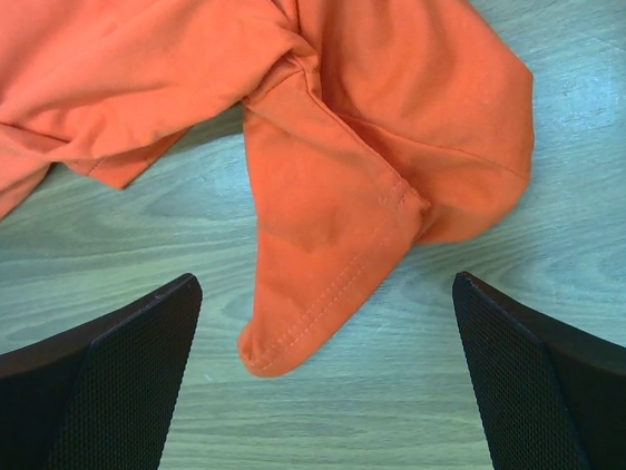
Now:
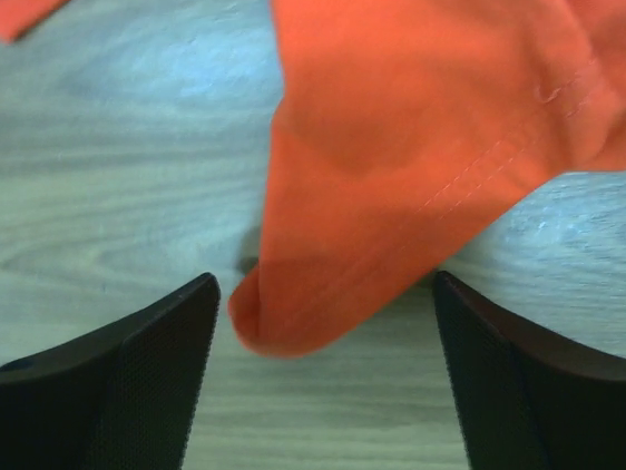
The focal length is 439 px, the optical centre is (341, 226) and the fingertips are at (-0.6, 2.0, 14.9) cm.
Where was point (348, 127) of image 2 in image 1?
[295, 227]
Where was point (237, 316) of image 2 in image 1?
[243, 346]
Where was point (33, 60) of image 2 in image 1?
[132, 197]
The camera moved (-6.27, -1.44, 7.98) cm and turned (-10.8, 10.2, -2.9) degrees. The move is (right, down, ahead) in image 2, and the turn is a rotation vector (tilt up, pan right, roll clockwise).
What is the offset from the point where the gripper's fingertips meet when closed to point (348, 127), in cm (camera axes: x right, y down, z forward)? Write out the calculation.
Match in image 1: (295, 227)
Lens distortion: small
With the camera's turn undone = (295, 227) rotated by (10.8, -10.2, 2.9) degrees = (214, 137)
Disparity in x = 214 − 348 = -134 px
Pixels from centre = 214 − 341 = -127 px
Depth = (focal length × move right − pixels from centre × move ahead) / disparity = (439 × (-6.27) − (-127) × 7.98) / (-134) = (-2752.53 − (-1013.46)) / (-134) = -1739.07 / (-134) = 13.0 cm
Right of the camera = (x − centre x) × depth / focal length = (348 − 341) × 13.0 / 439 = 0.2 cm
Down from the camera = (y − centre y) × depth / focal length = (127 − 226) × 13.0 / 439 = -2.9 cm
Offset = (right, down, depth) − fingertips = (0.2, -2.9, 13.0) − (-0.6, 2.0, 14.9) = (0.8, -4.9, -1.9) cm
Between the fingers? no
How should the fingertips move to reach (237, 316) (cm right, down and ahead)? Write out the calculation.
Match in image 1: (243, 346)
Lens distortion: small
With the camera's turn undone = (243, 346) rotated by (10.8, -10.2, 2.9) degrees = (157, 257)
Disparity in x = 157 − 237 = -80 px
Pixels from centre = 157 − 341 = -184 px
Depth = (focal length × move right − pixels from centre × move ahead) / disparity = (439 × (-6.27) − (-184) × 7.98) / (-80) = (-2752.53 − (-1468.32)) / (-80) = -1284.21 / (-80) = 16.1 cm
Right of the camera = (x − centre x) × depth / focal length = (237 − 341) × 16.1 / 439 = -3.8 cm
Down from the camera = (y − centre y) × depth / focal length = (316 − 226) × 16.1 / 439 = 3.3 cm
Offset = (right, down, depth) − fingertips = (-3.8, 3.3, 16.1) − (-0.6, 2.0, 14.9) = (-3.2, 1.3, 1.2) cm
Between the fingers? maybe
